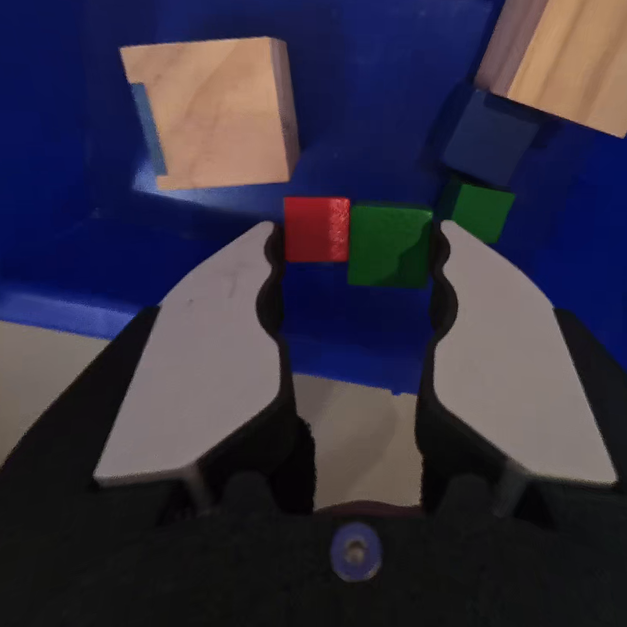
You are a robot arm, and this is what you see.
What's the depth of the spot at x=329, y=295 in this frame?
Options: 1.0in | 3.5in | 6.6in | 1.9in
6.6in
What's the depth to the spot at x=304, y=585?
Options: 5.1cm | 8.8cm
5.1cm
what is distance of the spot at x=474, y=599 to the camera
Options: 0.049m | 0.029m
0.049m
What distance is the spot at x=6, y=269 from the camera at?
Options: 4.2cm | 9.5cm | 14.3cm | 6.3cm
14.3cm
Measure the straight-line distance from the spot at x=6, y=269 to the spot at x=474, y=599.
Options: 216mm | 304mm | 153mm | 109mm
153mm
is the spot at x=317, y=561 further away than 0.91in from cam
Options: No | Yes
Yes
